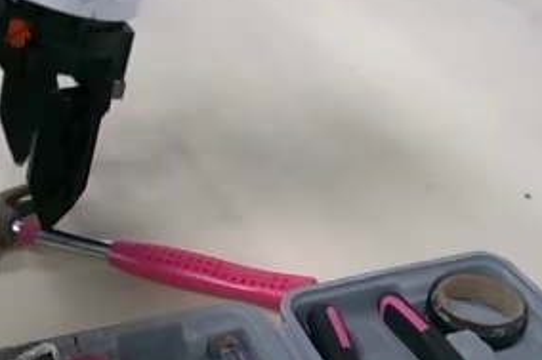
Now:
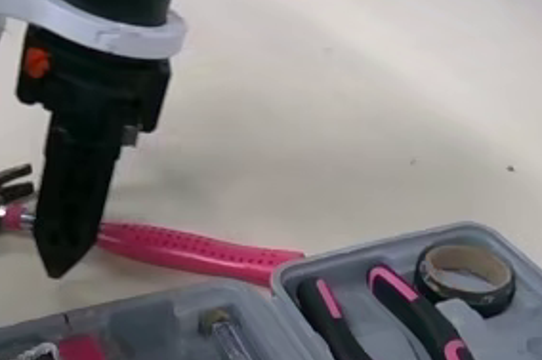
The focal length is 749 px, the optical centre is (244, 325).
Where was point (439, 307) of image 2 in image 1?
[450, 339]
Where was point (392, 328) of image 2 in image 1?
[401, 358]
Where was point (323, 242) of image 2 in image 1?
[334, 268]
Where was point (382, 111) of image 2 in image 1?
[400, 133]
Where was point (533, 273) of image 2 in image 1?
out of view
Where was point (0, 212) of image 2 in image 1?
[15, 227]
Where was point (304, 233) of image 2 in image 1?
[315, 257]
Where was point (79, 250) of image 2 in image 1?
moved
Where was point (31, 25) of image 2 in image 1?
moved
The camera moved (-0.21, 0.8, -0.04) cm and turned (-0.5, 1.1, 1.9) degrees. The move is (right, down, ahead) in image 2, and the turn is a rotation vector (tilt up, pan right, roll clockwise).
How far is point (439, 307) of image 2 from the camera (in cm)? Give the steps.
In image 1: (450, 339)
Lens distortion: small
With the camera's turn undone = (450, 339) rotated by (0.5, -1.1, -1.9) degrees = (435, 326)
Shift in y = 326 - 307 = 19 px
Pixels from centre = 326 - 325 = 1 px
Depth = (focal length * move down - pixels from centre * move ahead) / shift = (749 * 0.8 - 1 * (-0.04)) / 19 = (599.2 - (-0.04)) / 19 = 599.24 / 19 = 31.5 cm
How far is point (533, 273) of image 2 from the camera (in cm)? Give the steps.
In image 1: out of view, so can't triangulate
Depth ~ 32.9 cm
